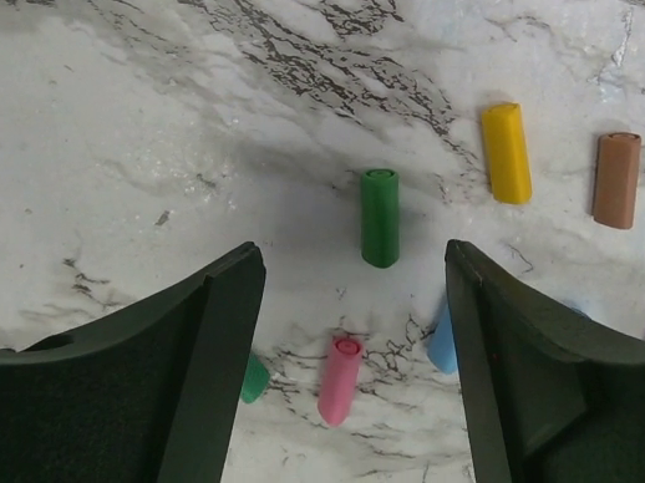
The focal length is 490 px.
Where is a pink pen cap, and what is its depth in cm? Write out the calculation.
Pixel: (338, 390)
Opposite edges: (324, 378), (355, 385)
Size in the image = sqrt((355 - 324)**2 + (385 - 378)**2) = 32 px
Real size ~ 1.2 cm
Depth = focal length * real size / size in the image = 490 * 1.2 / 32 = 18.4 cm
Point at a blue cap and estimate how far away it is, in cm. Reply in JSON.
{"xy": [442, 357], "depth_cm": 17.7}
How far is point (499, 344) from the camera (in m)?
0.091
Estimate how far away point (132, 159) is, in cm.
15.2
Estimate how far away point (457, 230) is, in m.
0.168
